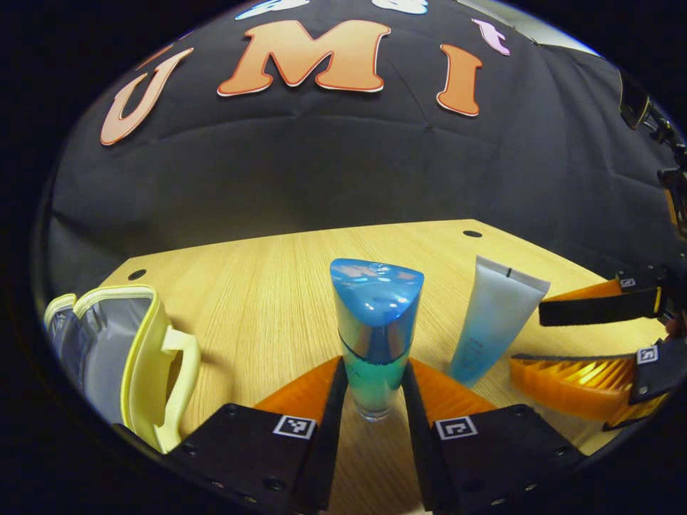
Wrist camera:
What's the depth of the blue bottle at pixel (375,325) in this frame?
3.1 inches
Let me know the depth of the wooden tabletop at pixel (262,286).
14.0 inches
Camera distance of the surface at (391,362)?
3.7 inches
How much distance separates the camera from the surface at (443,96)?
16.1 inches
